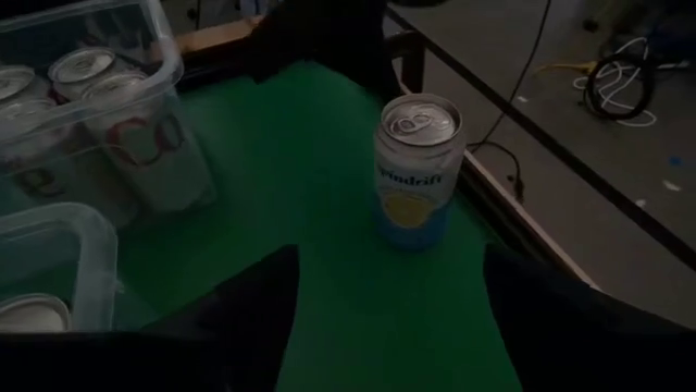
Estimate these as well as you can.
A grasp on the lone can requires a jaw opening of about 0.06 meters.
The distance between the camera and the lone can comes out to 0.24 meters.
Measured along its longest side, the lone can is about 0.13 meters.
